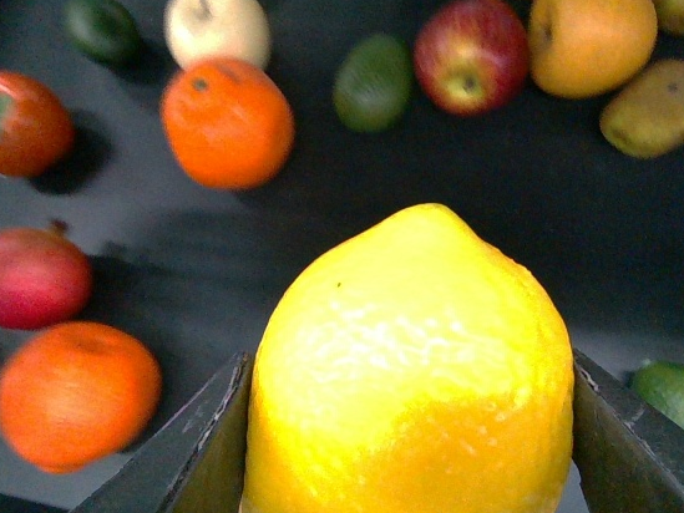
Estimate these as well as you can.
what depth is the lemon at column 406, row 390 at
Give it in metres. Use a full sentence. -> The lemon at column 406, row 390 sits 0.077 m from the camera.
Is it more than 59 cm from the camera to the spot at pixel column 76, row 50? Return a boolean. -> False
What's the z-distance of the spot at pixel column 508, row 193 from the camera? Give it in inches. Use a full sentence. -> The distance between the lens and the spot at pixel column 508, row 193 is 13.7 in.
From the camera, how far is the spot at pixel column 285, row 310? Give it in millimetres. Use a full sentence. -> The camera is separated from the spot at pixel column 285, row 310 by 94 mm.
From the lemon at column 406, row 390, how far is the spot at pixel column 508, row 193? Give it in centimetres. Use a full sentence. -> The lemon at column 406, row 390 and the spot at pixel column 508, row 193 are 30.0 cm apart.
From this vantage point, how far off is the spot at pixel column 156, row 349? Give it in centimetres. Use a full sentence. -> Seen from the camera, the spot at pixel column 156, row 349 lies at a depth of 36.6 cm.
